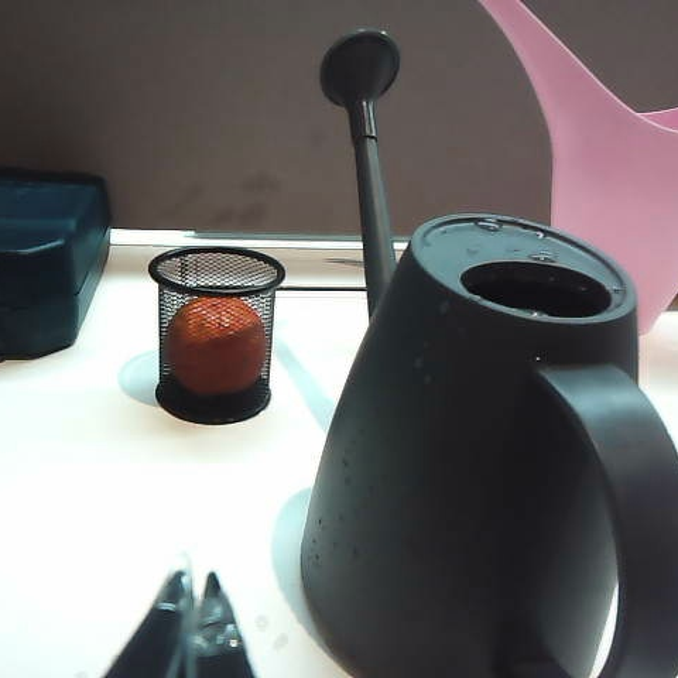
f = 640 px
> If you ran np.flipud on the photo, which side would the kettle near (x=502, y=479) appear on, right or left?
right
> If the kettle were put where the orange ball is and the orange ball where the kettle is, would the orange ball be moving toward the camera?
yes
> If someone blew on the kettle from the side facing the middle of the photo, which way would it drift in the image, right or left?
right
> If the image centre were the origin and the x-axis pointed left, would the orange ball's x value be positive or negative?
positive
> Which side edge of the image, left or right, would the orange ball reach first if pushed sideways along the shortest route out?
left
